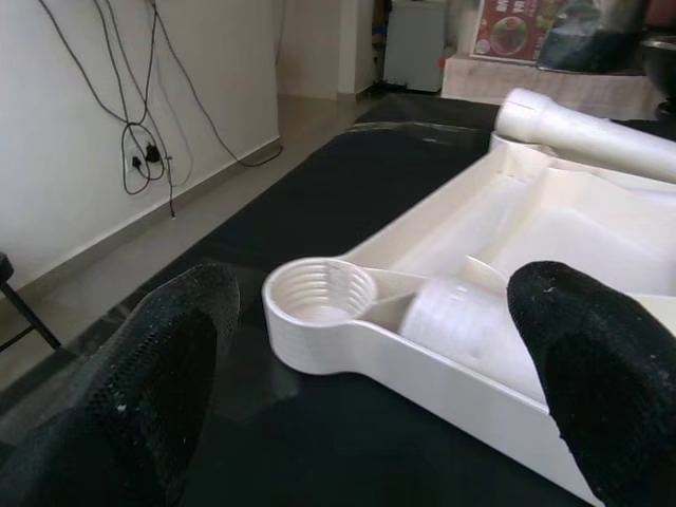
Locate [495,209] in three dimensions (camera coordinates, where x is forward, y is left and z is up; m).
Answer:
(0.317, -0.116, 0.030)

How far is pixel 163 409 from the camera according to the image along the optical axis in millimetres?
66

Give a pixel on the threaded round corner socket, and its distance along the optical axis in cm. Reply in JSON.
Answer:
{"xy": [320, 292], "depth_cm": 17.8}

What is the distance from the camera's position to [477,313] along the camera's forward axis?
0.470 ft

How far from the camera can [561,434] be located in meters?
0.080

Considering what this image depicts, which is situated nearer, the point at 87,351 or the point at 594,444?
the point at 594,444

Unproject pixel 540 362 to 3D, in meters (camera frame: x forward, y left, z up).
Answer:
(0.085, -0.040, -0.022)

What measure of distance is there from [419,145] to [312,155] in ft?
0.410

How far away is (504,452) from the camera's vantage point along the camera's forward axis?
143 mm

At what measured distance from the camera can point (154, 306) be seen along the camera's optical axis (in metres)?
0.073

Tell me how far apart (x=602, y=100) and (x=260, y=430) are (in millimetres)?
1204

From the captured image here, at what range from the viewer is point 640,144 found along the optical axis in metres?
0.333

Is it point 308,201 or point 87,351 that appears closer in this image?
point 87,351

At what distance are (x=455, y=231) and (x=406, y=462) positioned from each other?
166 millimetres

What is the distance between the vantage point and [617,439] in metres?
0.067

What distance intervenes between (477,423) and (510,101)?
321mm

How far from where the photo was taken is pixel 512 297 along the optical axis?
0.311 ft

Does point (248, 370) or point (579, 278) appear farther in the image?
point (248, 370)
